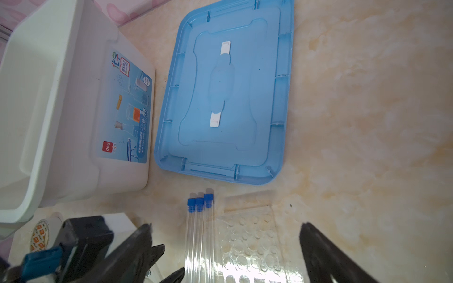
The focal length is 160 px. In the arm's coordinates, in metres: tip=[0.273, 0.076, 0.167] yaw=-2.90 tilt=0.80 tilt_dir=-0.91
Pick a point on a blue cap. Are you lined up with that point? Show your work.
Blue cap: pixel (208, 197)
Where the gripper would land if lowered straight down: (265, 203)
Offset right in the picture: about -0.090 m
Offset up in the picture: about 0.009 m
Picture right, in the arm's axes = (cos(yaw), sin(yaw)) = (cos(-2.90), sin(-2.90)) = (-0.971, -0.239)
Picture up, in the arm's axes = (-sin(yaw), cos(yaw)) = (0.239, -0.971)
Move = offset right * picture right + offset up * picture up = -0.090 * (-0.971, -0.239) + 0.009 * (0.239, -0.971) = (0.090, 0.013) m
Goal = tip + move = (0.273, 0.076) + (0.090, 0.013) = (0.363, 0.089) m
Distance to move = sqrt(0.090^2 + 0.013^2) = 0.091 m
Lined up (within 0.02 m)? 0.091 >= 0.02, so no
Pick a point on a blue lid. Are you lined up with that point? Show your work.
Blue lid: pixel (222, 128)
Where the gripper would land if lowered straight down: (265, 203)
Offset right in the picture: about -0.066 m
Offset up in the picture: about 0.118 m
Picture right, in the arm's axes = (cos(yaw), sin(yaw)) = (cos(-2.90), sin(-2.90)) = (-0.971, -0.239)
Picture up, in the arm's axes = (-sin(yaw), cos(yaw)) = (0.239, -0.971)
Move = offset right * picture right + offset up * picture up = -0.066 * (-0.971, -0.239) + 0.118 * (0.239, -0.971) = (0.092, -0.099) m
Goal = tip + move = (0.273, 0.076) + (0.092, -0.099) = (0.365, -0.023) m
Distance to move = sqrt(0.092^2 + (-0.099)^2) = 0.135 m
Lined up (within 0.02 m)? 0.135 >= 0.02, so no
